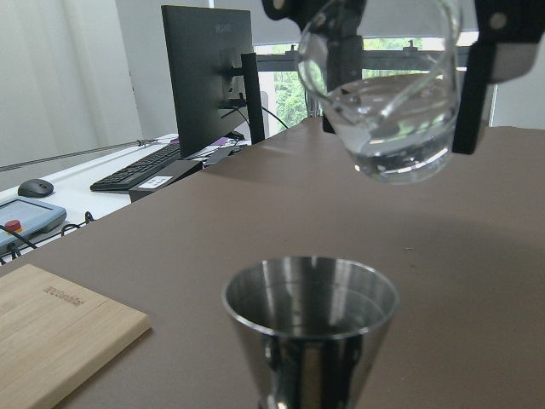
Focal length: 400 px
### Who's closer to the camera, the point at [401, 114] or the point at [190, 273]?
the point at [401, 114]

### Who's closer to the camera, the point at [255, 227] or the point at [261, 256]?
the point at [261, 256]

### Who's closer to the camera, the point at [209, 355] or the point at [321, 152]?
the point at [209, 355]

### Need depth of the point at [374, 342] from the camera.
0.185 metres

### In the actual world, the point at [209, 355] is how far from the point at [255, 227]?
0.274 metres

